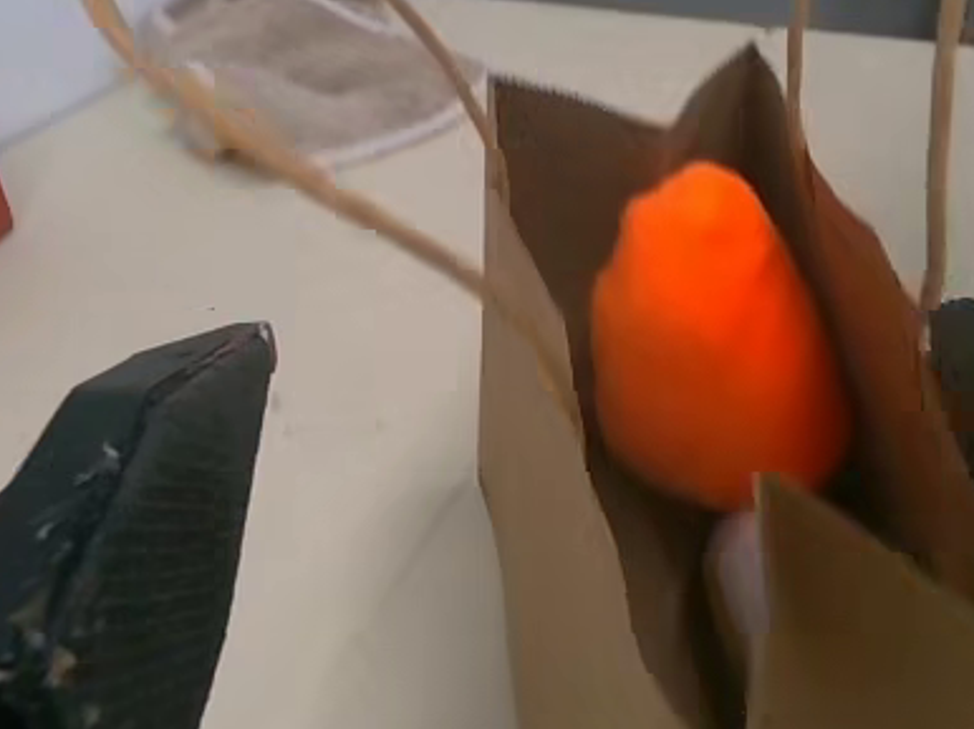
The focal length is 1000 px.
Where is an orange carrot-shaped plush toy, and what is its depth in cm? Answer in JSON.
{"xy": [715, 339], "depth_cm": 19.2}
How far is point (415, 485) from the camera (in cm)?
35.0
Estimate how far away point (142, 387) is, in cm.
7.7
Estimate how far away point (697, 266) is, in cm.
19.3
